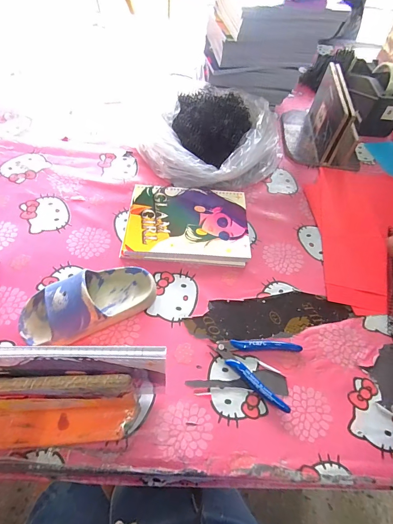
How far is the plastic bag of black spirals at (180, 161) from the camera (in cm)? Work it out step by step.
Edge pixels: (137, 143), (280, 142)
Real size ≈ 27.6 cm
Size in the image = √((280 − 137)² + (143 − 142)²) = 143 px
Focal length ≈ 310 px
Distance from the camera = focal length × real size / size in the image = 310 × 27.6 / 143 = 59.8 cm
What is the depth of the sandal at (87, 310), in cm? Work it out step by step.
Edge pixels: (20, 335), (151, 274)
Real size ≈ 19.2 cm
Size in the image = √((151 − 20)² + (335 − 274)²) = 145 px
Distance from the camera = focal length × real size / size in the image = 310 × 19.2 / 145 = 41.0 cm
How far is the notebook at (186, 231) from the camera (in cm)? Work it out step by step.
Edge pixels: (127, 221), (248, 230)
Real size ≈ 20.5 cm
Size in the image = √((248 − 127)² + (230 − 221)²) = 121 px
Distance from the camera = focal length × real size / size in the image = 310 × 20.5 / 121 = 52.5 cm
